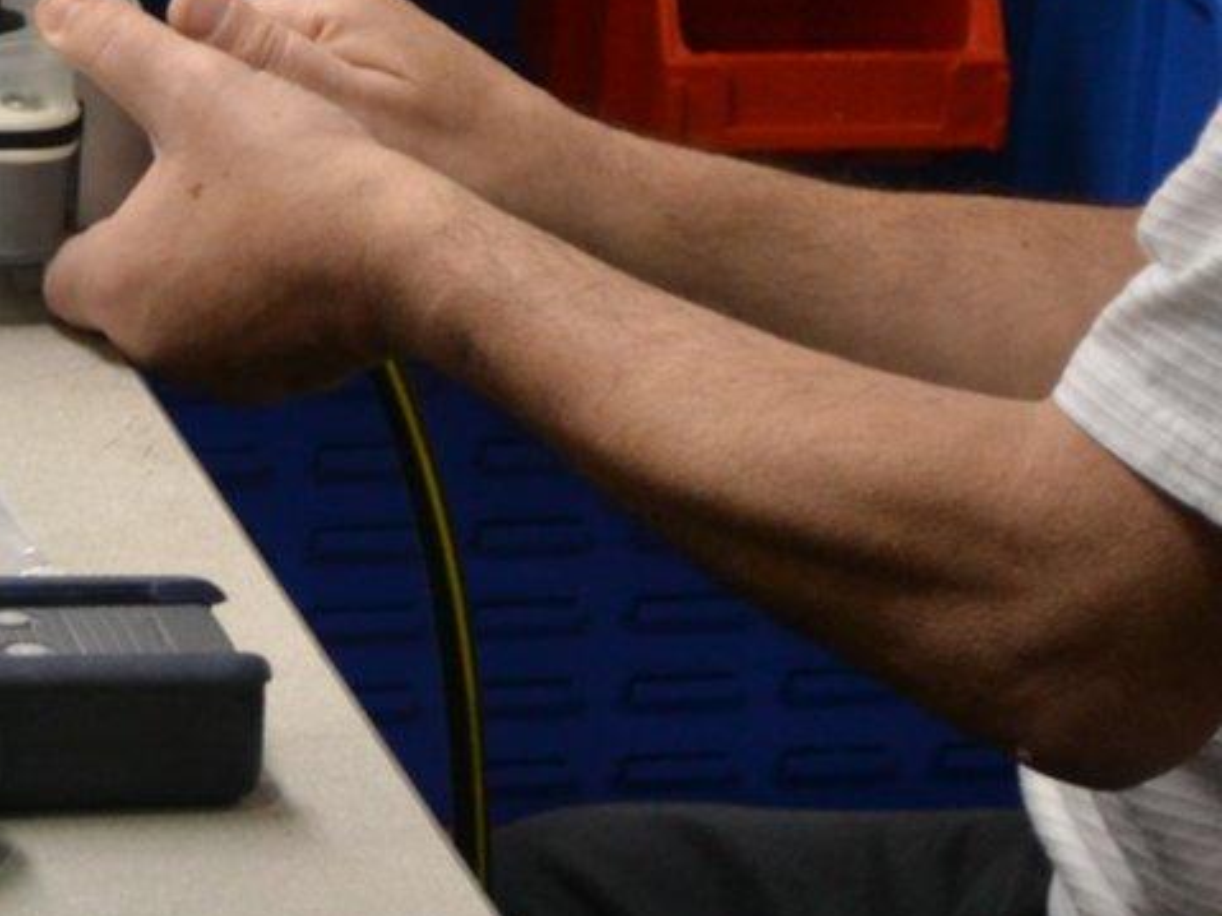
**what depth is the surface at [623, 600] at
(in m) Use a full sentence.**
The surface at [623, 600] sits 2.36 m from the camera.

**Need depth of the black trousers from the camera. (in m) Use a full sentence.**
The range from the camera to the black trousers is 1.74 m.

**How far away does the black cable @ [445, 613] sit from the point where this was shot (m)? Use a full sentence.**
Along the camera's viewing axis, the black cable @ [445, 613] is 1.68 m out.

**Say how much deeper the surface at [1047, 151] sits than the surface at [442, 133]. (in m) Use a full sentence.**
With the surface at [442, 133] set to zero depth, the surface at [1047, 151] sits at 0.46 m.

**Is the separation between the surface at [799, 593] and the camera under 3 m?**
yes

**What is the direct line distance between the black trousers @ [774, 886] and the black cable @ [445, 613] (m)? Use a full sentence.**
The distance of the black trousers @ [774, 886] from the black cable @ [445, 613] is about 0.16 m.

